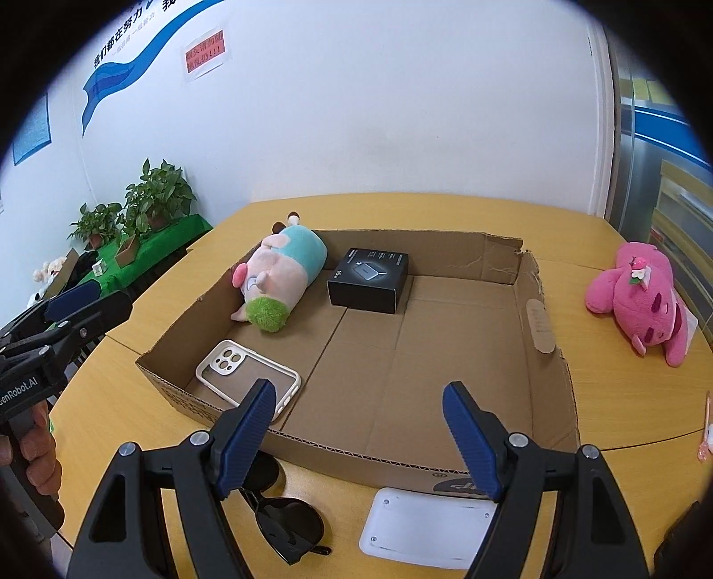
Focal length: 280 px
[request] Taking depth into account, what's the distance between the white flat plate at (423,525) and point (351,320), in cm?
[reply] 28.0 centimeters
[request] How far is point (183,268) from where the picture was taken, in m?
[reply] 0.634 meters
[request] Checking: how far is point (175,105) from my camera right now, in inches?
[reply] 29.9 inches
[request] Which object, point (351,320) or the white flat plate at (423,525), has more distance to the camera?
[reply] point (351,320)
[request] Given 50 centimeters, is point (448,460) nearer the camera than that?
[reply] yes
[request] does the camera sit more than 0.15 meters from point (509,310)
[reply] yes
